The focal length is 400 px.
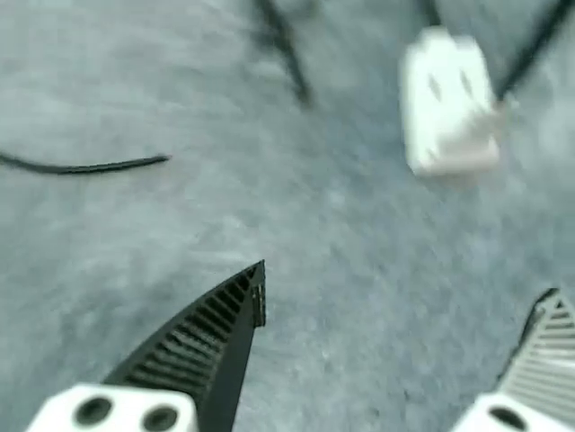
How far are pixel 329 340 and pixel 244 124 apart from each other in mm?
105

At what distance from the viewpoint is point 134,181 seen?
193 mm

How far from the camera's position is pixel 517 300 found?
0.17 metres

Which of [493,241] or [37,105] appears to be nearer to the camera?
[493,241]

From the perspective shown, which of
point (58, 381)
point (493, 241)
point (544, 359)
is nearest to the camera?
point (544, 359)

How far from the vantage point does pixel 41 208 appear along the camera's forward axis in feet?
0.66

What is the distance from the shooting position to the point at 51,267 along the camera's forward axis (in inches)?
7.80

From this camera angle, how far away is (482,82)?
0.568 feet

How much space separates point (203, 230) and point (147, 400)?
4.67 inches

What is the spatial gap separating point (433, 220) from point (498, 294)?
0.133ft

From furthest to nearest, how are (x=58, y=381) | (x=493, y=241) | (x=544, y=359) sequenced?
(x=58, y=381) > (x=493, y=241) > (x=544, y=359)

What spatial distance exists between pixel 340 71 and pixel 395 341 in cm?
12.2

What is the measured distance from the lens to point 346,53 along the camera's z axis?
0.598 feet

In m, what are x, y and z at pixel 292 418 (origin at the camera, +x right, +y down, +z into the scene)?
(0.002, 0.091, 0.184)

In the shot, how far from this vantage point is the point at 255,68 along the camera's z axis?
18.7cm

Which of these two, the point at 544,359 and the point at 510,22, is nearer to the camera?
the point at 544,359

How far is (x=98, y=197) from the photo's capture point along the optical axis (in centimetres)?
19.5

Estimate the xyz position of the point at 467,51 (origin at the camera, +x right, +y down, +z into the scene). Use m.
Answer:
(0.078, -0.071, 0.175)

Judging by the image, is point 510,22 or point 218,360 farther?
point 510,22

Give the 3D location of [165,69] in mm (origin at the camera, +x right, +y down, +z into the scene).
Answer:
(-58, -70, 193)

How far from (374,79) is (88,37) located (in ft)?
0.46

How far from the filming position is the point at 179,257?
19.0 cm

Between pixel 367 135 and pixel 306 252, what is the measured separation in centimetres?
5.9
